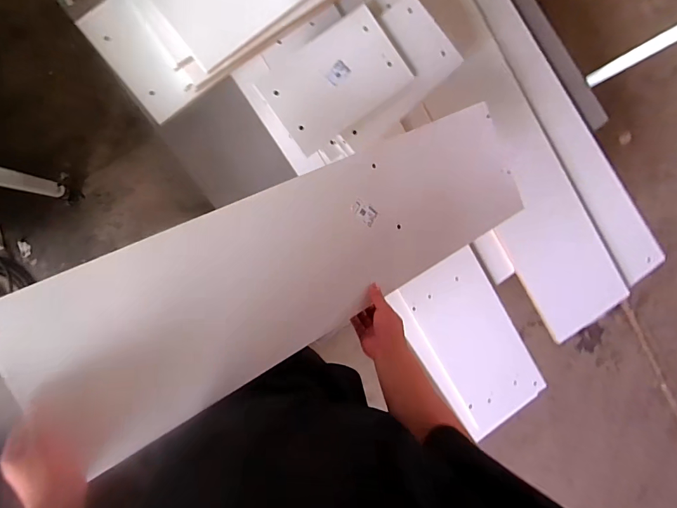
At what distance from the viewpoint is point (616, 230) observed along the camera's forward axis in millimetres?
1434

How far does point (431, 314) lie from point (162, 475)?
877mm

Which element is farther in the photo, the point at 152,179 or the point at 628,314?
the point at 628,314

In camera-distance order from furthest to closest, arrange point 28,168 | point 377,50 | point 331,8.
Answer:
point 28,168
point 331,8
point 377,50

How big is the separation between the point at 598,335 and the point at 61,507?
210.3cm

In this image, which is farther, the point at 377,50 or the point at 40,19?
the point at 40,19

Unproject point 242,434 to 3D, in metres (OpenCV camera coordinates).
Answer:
(-0.148, 0.275, 0.579)

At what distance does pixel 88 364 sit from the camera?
0.517 metres

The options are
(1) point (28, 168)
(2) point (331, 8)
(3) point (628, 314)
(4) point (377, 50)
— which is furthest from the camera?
(3) point (628, 314)

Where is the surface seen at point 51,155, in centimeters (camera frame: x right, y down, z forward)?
(-101.8, -34.9, 127.3)

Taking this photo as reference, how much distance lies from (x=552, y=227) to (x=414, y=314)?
592mm

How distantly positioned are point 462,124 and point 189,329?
2.536 ft

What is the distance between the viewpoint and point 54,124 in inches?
51.21

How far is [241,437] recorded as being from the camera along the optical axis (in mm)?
576

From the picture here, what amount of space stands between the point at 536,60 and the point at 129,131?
4.759 ft

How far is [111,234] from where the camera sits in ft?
4.556

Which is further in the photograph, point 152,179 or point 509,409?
point 152,179

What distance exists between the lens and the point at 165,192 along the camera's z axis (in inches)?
56.86

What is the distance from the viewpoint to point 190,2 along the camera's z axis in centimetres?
93.6

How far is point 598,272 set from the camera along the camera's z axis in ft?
4.316

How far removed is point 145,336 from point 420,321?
0.825 m

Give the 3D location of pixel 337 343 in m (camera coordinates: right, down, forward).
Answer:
(-0.006, 0.263, 1.153)

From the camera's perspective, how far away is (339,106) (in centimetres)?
95.6
